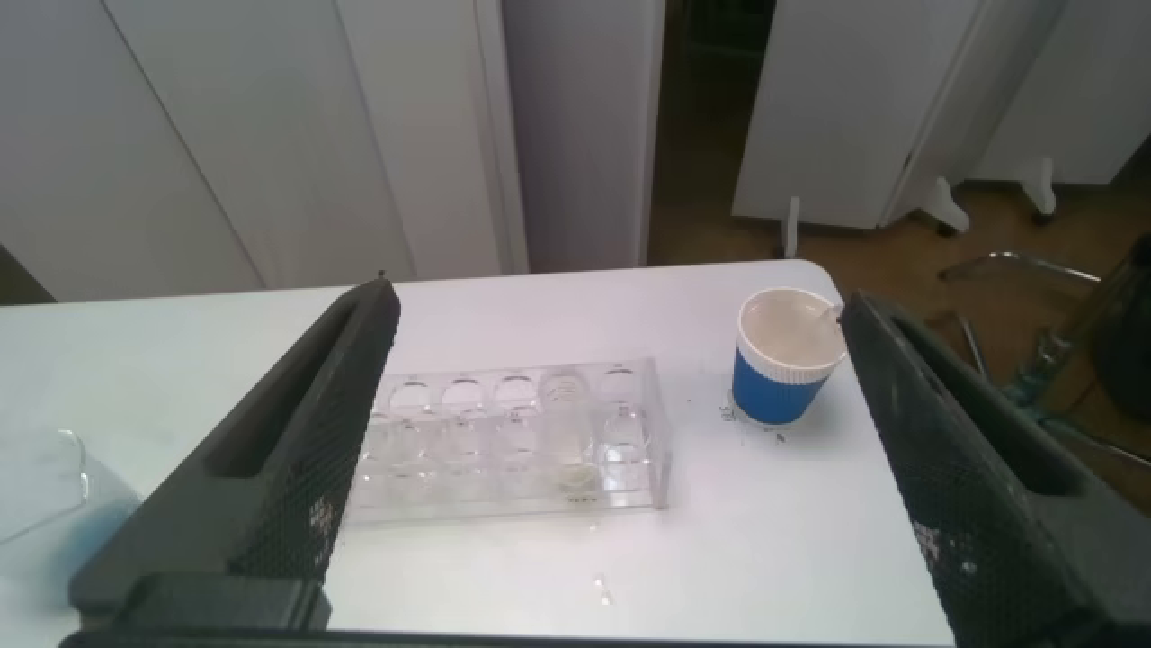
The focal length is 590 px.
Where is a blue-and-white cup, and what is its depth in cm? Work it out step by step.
Location: (788, 348)
Opposite edges: (785, 423), (796, 289)
Size in pixels = sqrt((796 - 785)^2 + (423 - 289)^2) = 134 px
Physical size ≈ 10.1 cm
Distance = focal length * physical size / size in pixels = 590 * 10.1 / 134 = 44.5 cm
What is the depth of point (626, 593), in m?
0.378
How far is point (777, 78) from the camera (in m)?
1.349
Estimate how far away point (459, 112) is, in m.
0.953
